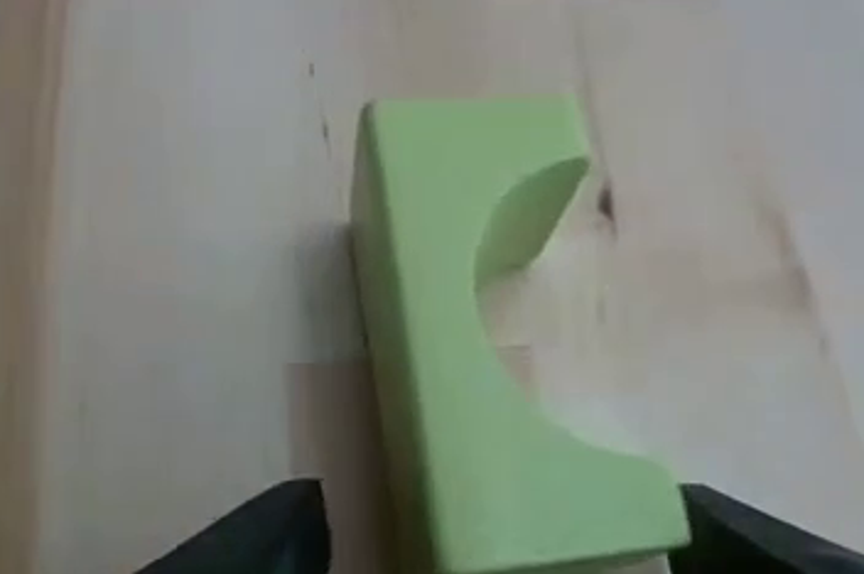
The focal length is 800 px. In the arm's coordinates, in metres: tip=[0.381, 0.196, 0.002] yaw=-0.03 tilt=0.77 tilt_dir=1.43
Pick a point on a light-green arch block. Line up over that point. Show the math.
Light-green arch block: at (474, 349)
Spot straight below the gripper: (502, 512)
Offset right in the picture ~ -0.008 m
Offset up in the picture ~ 0.012 m
Picture right, in the arm's axes = (cos(yaw), sin(yaw)) = (cos(-0.03), sin(-0.03)) = (1.000, -0.030)
Picture up, in the arm's axes = (-sin(yaw), cos(yaw)) = (0.030, 1.000)
Move = offset right * picture right + offset up * picture up = -0.008 * (1.000, -0.030) + 0.012 * (0.030, 1.000) = (-0.008, 0.012) m
Target = tip + move = (0.381, 0.196) + (-0.008, 0.012) = (0.373, 0.208) m
Length of the move = sqrt((-0.008)**2 + 0.012**2) = 0.014 m
Lined up already (within 0.02 m)? 0.014 < 0.02, so yes
